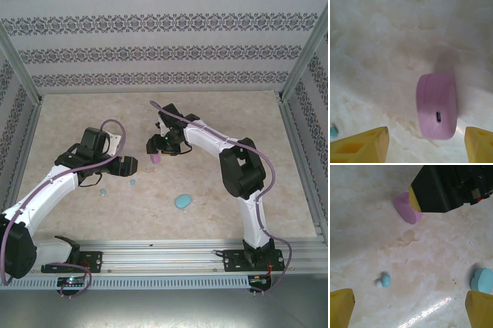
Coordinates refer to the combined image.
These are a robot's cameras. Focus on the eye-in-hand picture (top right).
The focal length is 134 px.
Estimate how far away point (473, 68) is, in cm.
11.9
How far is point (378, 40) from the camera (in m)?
0.162
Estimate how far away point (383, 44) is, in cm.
16.0
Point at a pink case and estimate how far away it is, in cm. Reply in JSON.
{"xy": [437, 105], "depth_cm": 9.9}
